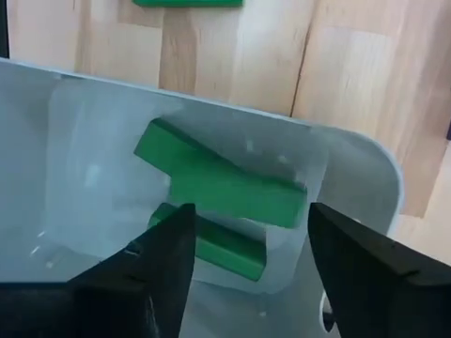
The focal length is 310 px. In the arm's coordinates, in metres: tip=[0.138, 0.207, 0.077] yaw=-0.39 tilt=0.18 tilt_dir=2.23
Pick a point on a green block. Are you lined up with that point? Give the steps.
Green block: pixel (217, 192)
Where the gripper would land: (269, 160)
Gap right in the image ≈ -0.026 m
Gap up in the image ≈ -0.011 m
Image right, in the arm's axes = (cos(yaw), sin(yaw)) = (cos(-0.39), sin(-0.39)) = (0.925, -0.380)
Image up, in the arm's axes = (-sin(yaw), cos(yaw)) = (0.380, 0.925)
Move = gap right × image right + gap up × image up = -0.026 × (0.925, -0.380) + (-0.011) × (0.380, 0.925) = (-0.028, 0.000) m
New position = tip + move = (0.138, 0.207) + (-0.028, 0.000) = (0.110, 0.207) m
Length of the move = √((-0.028)² + 0.000²) = 0.028 m
Lined up (within 0.02 m)? 0.028 ≥ 0.02, so no
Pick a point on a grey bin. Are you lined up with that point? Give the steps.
Grey bin: pixel (25, 94)
Where the gripper would land: (269, 160)
Gap right in the image ≈ -0.135 m
Gap up in the image ≈ 0.041 m
Image right, in the arm's axes = (cos(yaw), sin(yaw)) = (cos(-0.39), sin(-0.39)) = (0.925, -0.380)
Image up, in the arm's axes = (-sin(yaw), cos(yaw)) = (0.380, 0.925)
Move = gap right × image right + gap up × image up = -0.135 × (0.925, -0.380) + 0.041 × (0.380, 0.925) = (-0.109, 0.089) m
New position = tip + move = (0.138, 0.207) + (-0.109, 0.089) = (0.029, 0.296) m
Length of the move = √((-0.109)² + 0.089²) = 0.141 m
Lined up (within 0.02 m)? 0.141 ≥ 0.02, so no
